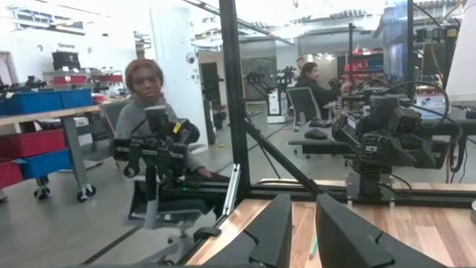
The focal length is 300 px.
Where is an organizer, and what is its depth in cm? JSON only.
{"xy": [19, 145], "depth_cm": 270.0}
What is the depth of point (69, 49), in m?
4.521
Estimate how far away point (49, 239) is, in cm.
249.7
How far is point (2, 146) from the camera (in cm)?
275.1
